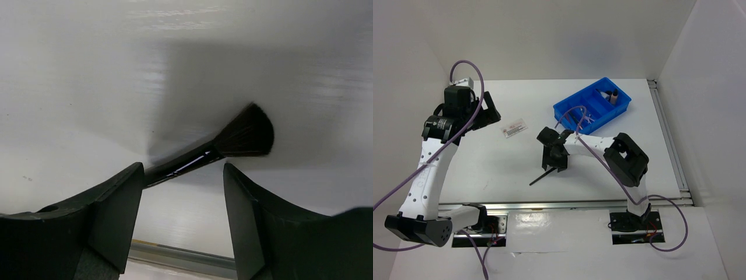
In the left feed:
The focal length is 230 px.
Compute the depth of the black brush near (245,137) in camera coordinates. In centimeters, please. Roughly 12.6 cm.
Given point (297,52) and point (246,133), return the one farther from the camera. It's point (246,133).
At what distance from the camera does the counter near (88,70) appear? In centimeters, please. The depth is 12.4 cm.
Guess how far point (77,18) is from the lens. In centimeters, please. That's 10.7 cm.
